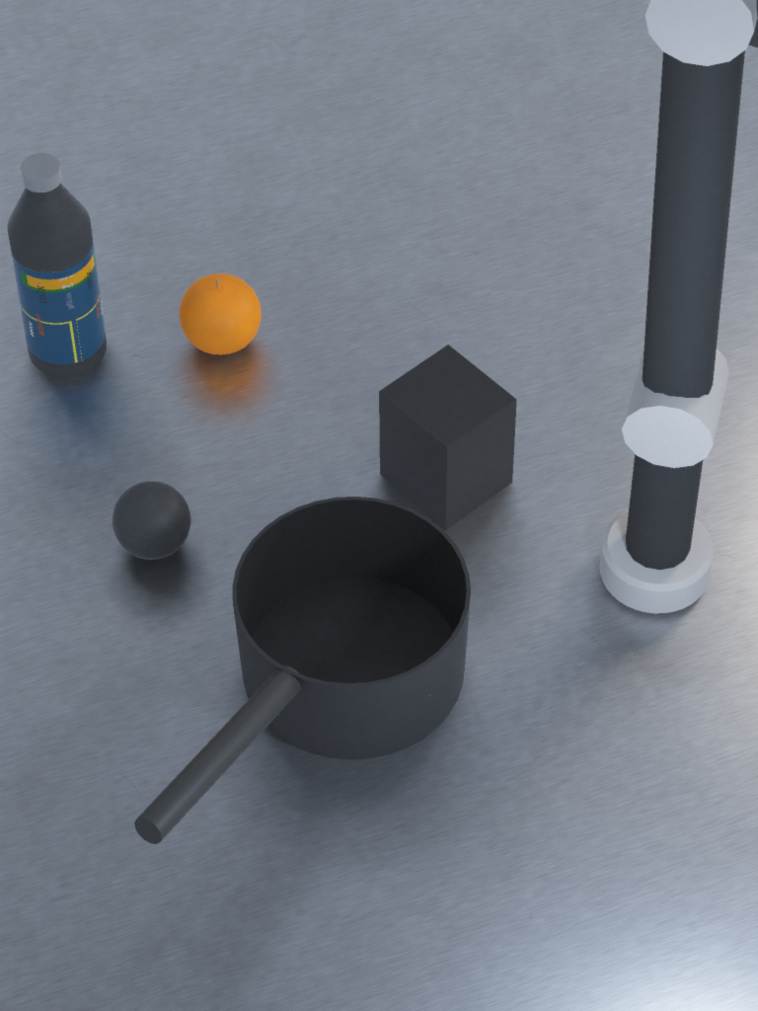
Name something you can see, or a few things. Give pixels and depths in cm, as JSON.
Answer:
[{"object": "ball", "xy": [151, 520], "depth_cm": 191.3}, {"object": "box", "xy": [446, 436], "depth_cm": 190.1}]

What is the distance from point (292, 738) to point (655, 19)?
24.09 inches

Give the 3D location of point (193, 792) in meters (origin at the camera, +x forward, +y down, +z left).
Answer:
(1.690, 0.190, 0.122)

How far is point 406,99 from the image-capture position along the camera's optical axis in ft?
7.49

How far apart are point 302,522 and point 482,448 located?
0.16 m

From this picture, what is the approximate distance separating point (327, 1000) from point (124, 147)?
85.6 cm

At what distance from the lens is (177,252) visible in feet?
7.10

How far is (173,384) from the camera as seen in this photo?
207.0 centimetres

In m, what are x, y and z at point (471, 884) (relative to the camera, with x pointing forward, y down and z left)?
(1.775, 0.263, -0.064)

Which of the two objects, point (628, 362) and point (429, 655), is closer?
point (429, 655)

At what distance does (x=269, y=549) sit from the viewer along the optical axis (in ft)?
6.14

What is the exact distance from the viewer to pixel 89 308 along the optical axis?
203.2 cm

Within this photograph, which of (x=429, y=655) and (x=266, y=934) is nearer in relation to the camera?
(x=266, y=934)

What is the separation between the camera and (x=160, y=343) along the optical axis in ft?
6.89

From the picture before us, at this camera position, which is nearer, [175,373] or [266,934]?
[266,934]

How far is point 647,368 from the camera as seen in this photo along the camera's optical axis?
68.98 inches

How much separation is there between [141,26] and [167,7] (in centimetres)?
3.4

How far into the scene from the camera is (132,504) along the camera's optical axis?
75.54 inches
